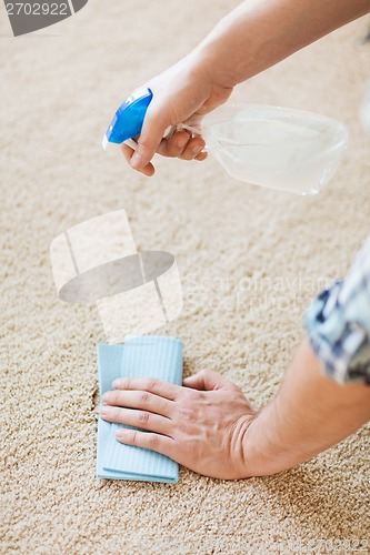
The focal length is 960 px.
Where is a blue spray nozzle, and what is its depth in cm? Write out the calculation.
Location: (128, 118)
Opposite edges: (103, 148), (149, 89)
Span in the image = √((149 - 103)² + (148 - 89)²) = 75 px
Real span ≈ 7.2 cm
Distance = focal length × real span / span in the image = 960 × 7.2 / 75 = 92.2 cm
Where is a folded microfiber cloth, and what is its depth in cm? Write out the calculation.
Location: (136, 366)
Opposite edges: (128, 478), (142, 335)
Span in the image = √((142 - 128)² + (478 - 335)²) = 144 px
Real span ≈ 15.3 cm
Distance = focal length × real span / span in the image = 960 × 15.3 / 144 = 102.0 cm
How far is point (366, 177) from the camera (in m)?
1.242
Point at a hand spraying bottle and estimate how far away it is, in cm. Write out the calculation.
Location: (255, 142)
Opposite edges: (115, 115), (341, 158)
Span in the image = √((341 - 115)² + (158 - 115)²) = 230 px
Real span ≈ 24.3 cm
Distance = focal length × real span / span in the image = 960 × 24.3 / 230 = 101.4 cm
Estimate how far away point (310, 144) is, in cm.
99.2
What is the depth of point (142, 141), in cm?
93.9
